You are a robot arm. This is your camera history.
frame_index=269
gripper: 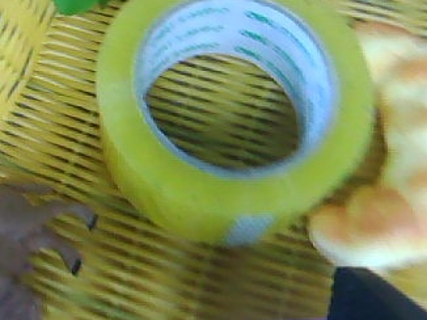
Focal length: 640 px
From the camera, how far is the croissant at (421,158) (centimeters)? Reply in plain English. Close to 27.2 cm.
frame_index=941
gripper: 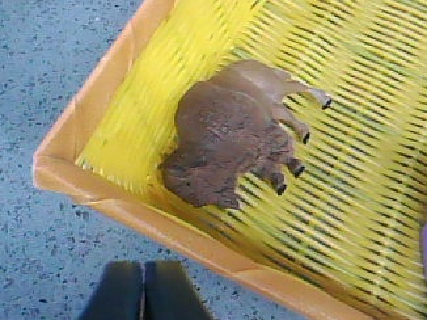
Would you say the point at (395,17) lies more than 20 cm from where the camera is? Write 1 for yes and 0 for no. 1
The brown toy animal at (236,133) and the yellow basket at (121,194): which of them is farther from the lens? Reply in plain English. It would be the brown toy animal.
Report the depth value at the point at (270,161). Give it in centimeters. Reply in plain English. 29.0 cm.
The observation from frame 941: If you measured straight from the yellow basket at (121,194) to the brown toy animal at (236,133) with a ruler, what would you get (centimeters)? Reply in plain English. Straight line: 7.8 cm.
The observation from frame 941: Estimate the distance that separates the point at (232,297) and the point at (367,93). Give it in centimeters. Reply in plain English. I'd say 13.1 cm.
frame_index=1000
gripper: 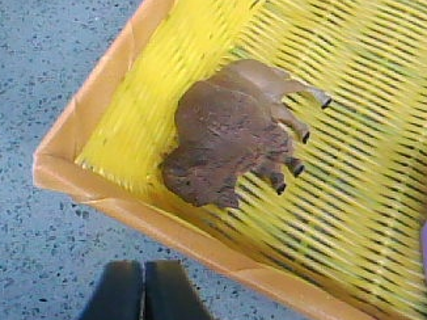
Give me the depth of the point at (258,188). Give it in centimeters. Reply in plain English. Roughly 30.2 cm.
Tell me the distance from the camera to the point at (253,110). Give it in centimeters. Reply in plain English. Around 28.6 cm.
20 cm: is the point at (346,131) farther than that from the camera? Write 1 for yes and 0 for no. 1
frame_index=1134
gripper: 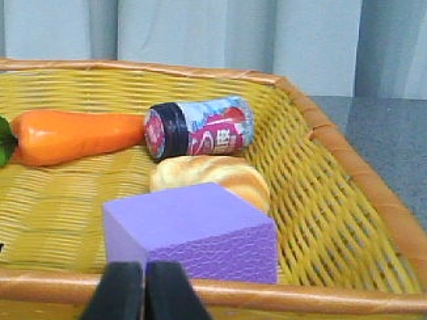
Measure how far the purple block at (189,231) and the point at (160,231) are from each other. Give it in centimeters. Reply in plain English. 1.2 cm
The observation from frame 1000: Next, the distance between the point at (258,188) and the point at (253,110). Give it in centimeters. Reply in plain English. They're about 3.8 cm apart.
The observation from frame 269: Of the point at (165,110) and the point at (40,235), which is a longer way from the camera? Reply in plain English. Farther: the point at (165,110)
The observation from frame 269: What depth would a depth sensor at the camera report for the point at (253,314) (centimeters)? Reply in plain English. Roughly 27.2 cm from the viewpoint.
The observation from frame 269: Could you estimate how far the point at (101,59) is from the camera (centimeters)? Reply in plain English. 25.8 cm, roughly.
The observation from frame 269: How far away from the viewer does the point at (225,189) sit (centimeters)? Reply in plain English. 24.3 cm, roughly.
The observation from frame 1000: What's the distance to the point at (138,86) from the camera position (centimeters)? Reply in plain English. Around 26.1 cm.
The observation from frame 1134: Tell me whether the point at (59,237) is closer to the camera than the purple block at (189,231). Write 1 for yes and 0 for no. 0
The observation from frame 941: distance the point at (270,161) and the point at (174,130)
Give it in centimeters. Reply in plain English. Around 4.5 cm, point to point.
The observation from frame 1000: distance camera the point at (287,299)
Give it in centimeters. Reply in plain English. 21.2 cm.
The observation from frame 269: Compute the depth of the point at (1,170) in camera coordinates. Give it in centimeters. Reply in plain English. Close to 27.9 cm.
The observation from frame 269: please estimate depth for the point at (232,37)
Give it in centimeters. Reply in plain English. The point at (232,37) sits about 30.0 cm away.
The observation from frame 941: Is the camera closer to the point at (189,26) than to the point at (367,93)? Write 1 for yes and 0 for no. 1
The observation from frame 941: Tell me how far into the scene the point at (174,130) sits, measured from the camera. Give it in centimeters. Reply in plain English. Approximately 29.0 cm.
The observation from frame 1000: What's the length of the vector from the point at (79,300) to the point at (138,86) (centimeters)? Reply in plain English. About 9.7 cm apart.
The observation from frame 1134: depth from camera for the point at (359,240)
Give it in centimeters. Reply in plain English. 31.2 cm, roughly.
